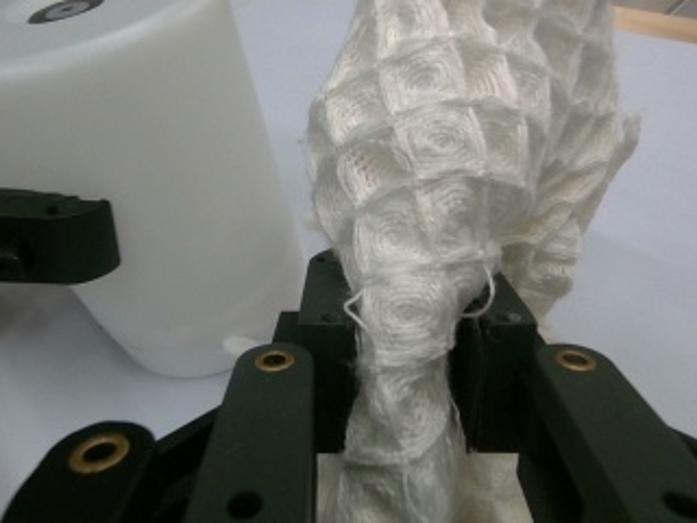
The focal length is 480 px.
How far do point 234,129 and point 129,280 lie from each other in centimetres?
5.5

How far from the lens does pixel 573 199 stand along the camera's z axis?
0.310ft

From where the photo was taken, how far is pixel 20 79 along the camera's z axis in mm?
102

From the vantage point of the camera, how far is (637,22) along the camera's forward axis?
366 millimetres

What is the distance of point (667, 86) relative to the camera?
0.278 m

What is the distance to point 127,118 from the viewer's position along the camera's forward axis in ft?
0.371

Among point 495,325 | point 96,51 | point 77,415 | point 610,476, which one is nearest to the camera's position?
point 610,476

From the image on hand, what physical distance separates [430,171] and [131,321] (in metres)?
0.125

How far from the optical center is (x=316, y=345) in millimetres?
78

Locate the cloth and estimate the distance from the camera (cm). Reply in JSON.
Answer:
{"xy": [454, 177], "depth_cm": 7.3}

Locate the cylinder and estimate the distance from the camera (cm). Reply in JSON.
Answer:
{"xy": [147, 177], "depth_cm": 12.4}

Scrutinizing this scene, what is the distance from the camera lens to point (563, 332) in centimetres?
17.6

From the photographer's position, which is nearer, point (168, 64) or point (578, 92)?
point (578, 92)

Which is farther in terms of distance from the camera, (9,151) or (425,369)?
(9,151)

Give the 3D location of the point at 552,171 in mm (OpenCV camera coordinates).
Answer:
(40, -18, 92)

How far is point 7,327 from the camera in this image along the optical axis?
0.708ft

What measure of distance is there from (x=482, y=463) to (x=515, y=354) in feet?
0.088

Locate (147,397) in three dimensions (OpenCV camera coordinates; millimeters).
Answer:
(-77, 52, 181)

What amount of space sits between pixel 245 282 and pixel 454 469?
4.17 inches
